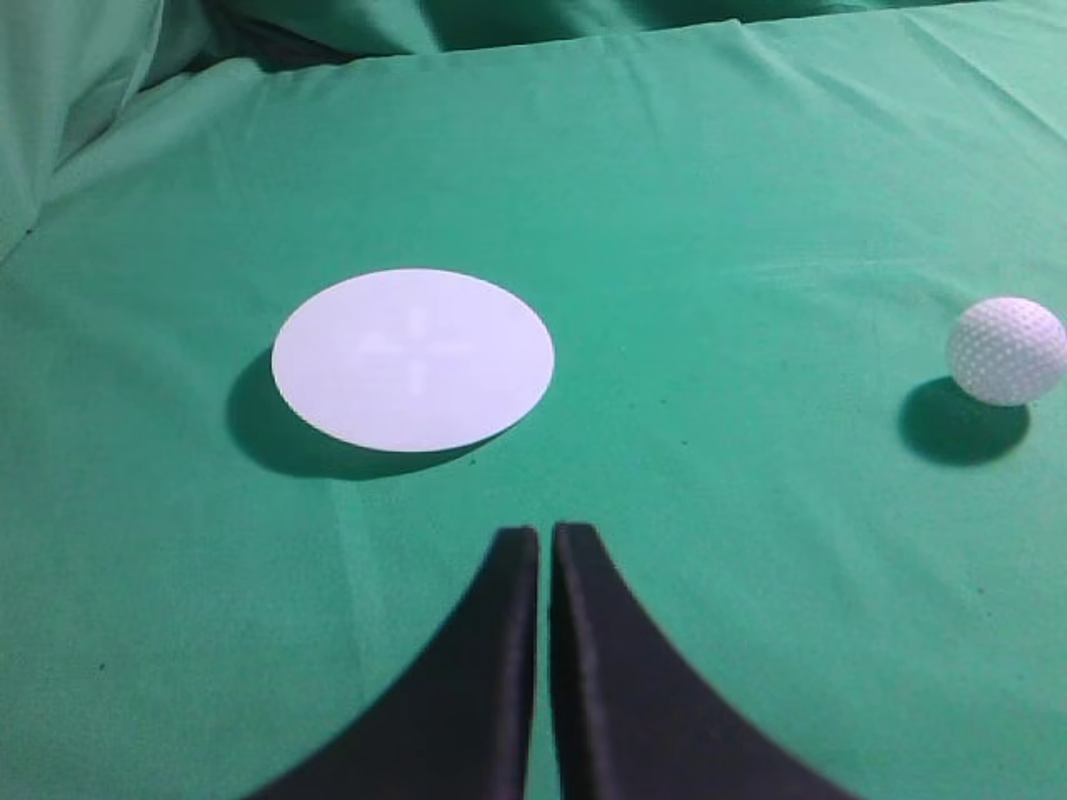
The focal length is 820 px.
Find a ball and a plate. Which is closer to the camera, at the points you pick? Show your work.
Ball: at (1006, 350), depth ≈ 29.0 cm
Plate: at (414, 359), depth ≈ 35.0 cm
Comparison: 29.0 < 35.0
Closer to the camera: ball
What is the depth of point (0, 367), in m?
0.37
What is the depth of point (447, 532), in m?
0.28
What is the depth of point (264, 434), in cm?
32.8
